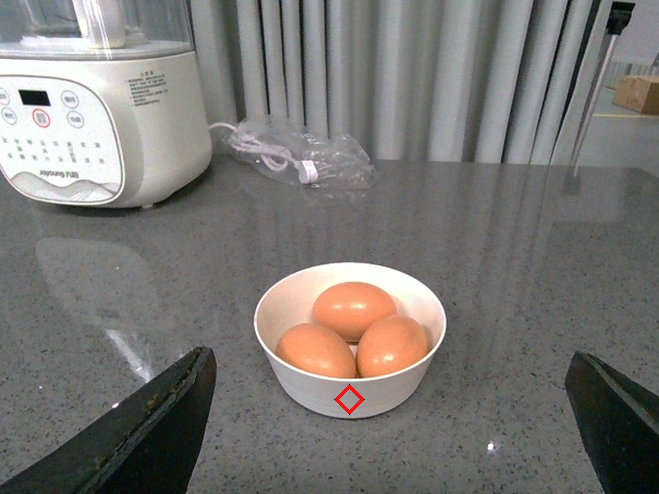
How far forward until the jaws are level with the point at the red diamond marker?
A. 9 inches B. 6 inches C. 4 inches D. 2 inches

C.

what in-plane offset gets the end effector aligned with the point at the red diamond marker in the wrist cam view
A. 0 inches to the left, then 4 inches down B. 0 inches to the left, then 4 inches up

A.

